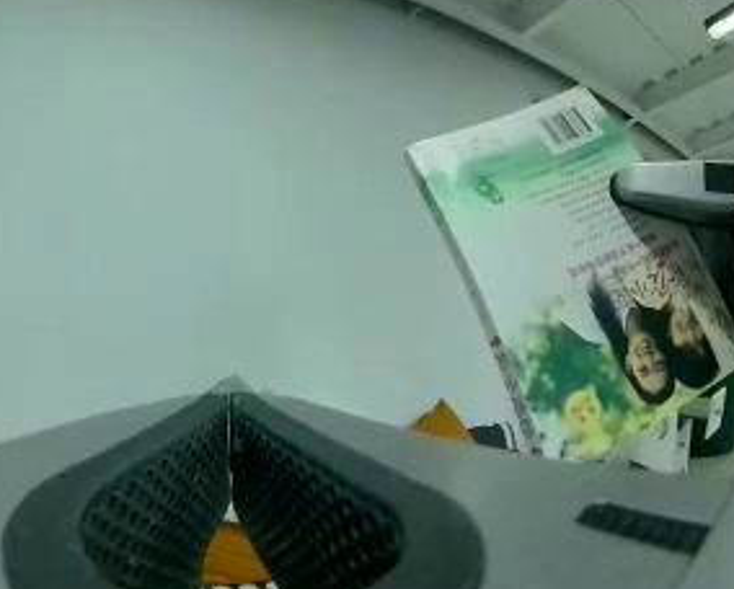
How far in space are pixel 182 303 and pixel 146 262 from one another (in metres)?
0.18

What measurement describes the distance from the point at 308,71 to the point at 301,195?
59.5 centimetres

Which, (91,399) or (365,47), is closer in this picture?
(91,399)

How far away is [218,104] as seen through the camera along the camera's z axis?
4.161ft

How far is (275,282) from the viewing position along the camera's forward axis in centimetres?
135.3

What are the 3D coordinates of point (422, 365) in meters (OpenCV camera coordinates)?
(0.229, 0.289, 1.700)

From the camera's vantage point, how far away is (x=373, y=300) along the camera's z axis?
1585 millimetres

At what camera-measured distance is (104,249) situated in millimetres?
1025

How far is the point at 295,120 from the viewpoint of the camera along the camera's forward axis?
145.8 centimetres

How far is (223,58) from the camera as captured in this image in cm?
129.2

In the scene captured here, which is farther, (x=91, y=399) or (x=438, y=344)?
(x=438, y=344)

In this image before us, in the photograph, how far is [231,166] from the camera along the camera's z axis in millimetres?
1285

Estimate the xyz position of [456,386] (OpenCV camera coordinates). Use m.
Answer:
(0.388, 0.396, 1.803)

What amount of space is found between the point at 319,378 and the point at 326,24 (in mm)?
1588

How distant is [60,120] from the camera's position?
932 mm

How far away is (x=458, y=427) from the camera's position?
63.40 inches

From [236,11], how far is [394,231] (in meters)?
1.18

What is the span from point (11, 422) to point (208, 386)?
24.38 inches

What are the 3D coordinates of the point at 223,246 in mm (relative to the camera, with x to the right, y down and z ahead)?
(-472, -151, 1253)

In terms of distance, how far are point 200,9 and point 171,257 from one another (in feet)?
3.57

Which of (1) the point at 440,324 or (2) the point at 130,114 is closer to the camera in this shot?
(2) the point at 130,114
